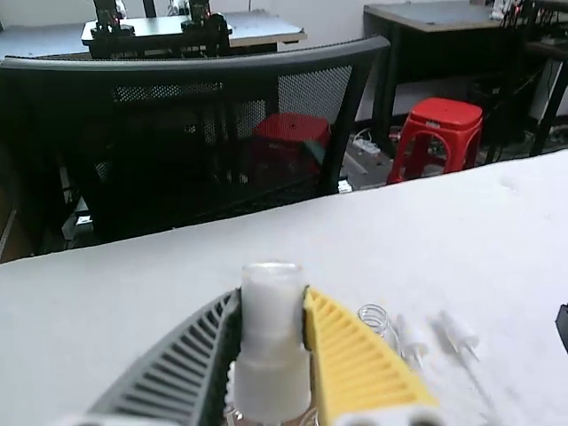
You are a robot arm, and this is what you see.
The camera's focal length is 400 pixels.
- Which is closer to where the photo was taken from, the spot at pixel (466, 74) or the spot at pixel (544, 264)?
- the spot at pixel (544, 264)
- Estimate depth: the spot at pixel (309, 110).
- 62.7 cm
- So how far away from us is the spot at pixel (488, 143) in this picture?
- 237.4 cm
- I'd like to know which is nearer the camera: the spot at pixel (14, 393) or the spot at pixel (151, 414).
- the spot at pixel (151, 414)
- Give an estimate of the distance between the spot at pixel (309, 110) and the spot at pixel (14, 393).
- 50.4 cm
